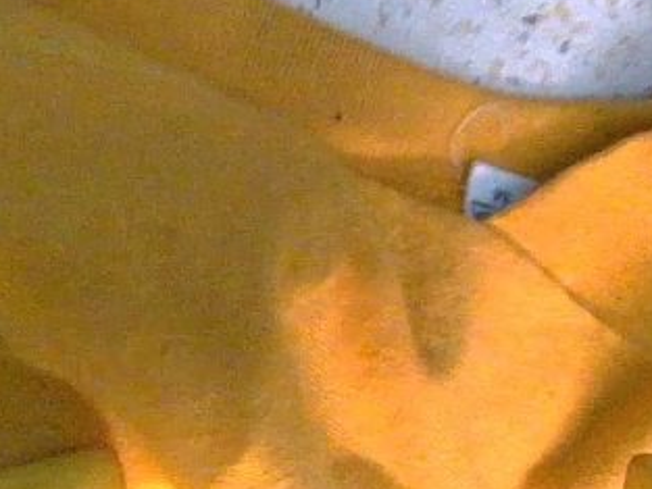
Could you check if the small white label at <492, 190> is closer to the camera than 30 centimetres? yes
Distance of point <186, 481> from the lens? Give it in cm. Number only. 9.1
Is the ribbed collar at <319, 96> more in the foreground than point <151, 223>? no
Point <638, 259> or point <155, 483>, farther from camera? point <638, 259>
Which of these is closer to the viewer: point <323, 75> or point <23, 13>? point <23, 13>
